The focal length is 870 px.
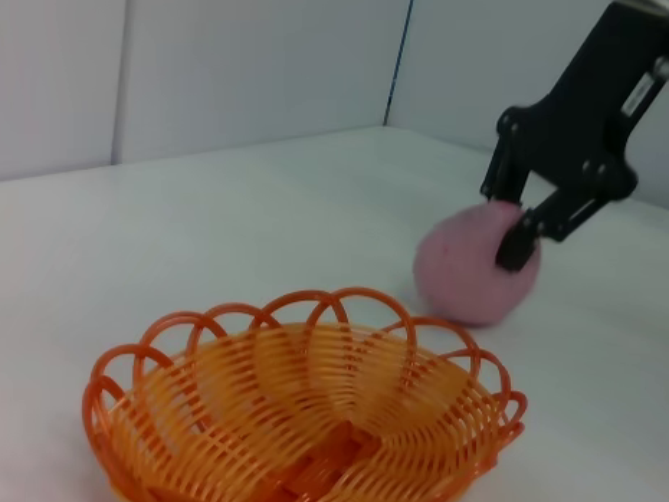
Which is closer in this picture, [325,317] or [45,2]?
[325,317]

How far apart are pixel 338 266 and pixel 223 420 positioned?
20.4 centimetres

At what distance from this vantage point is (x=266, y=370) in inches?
13.49

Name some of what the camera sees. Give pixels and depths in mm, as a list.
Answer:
- fruit (468, 268): 442 mm
- basket (301, 453): 318 mm

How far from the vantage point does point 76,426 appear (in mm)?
313

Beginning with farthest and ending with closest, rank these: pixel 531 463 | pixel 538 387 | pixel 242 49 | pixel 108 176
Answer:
pixel 242 49 > pixel 108 176 > pixel 538 387 > pixel 531 463

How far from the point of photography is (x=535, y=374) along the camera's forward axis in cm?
42.5

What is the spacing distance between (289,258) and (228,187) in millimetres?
122

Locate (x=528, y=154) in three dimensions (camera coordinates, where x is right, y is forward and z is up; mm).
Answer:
(93, 422, 46)

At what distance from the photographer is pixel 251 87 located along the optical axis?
2.295 ft

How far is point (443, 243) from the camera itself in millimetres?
448

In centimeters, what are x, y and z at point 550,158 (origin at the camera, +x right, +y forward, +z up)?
(10.2, 41.5, 4.4)

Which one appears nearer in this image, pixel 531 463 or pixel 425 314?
pixel 531 463

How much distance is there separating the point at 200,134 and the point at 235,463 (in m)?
0.405

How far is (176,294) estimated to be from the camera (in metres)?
0.430

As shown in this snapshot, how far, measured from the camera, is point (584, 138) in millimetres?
408

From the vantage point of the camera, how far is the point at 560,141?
1.356 feet
